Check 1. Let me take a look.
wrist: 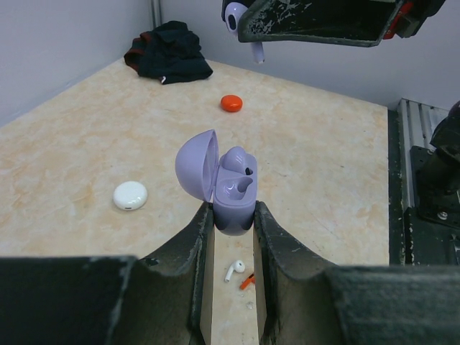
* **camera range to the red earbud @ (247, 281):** 34.9cm
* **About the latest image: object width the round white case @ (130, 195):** 4.9cm
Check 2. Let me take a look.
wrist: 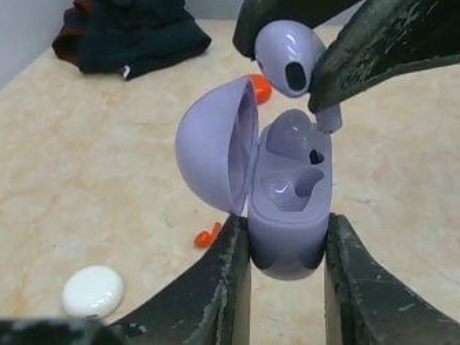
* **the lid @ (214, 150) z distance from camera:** 12.1cm
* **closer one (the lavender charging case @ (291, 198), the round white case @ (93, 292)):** the lavender charging case
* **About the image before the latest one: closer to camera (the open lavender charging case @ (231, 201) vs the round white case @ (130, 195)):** the open lavender charging case
